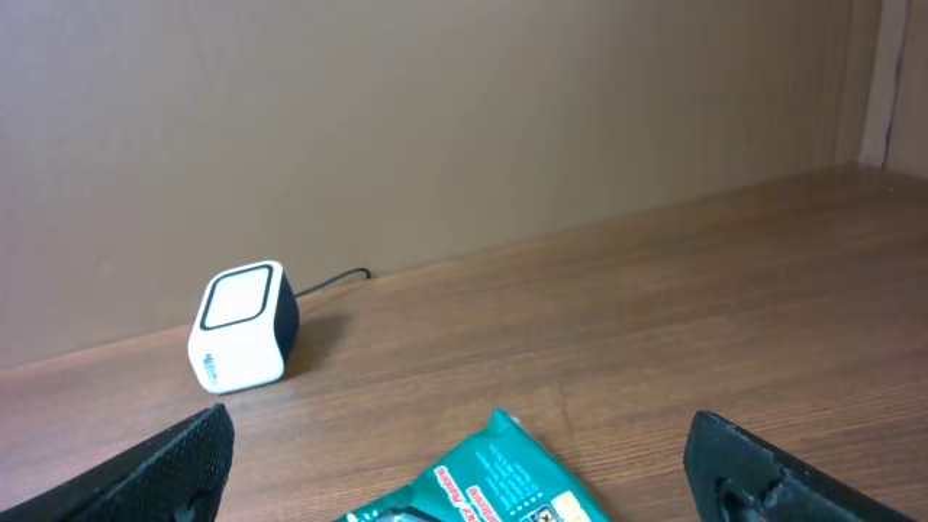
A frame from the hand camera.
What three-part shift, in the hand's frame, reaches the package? 2.1 cm right, 15.6 cm down, 12.0 cm forward
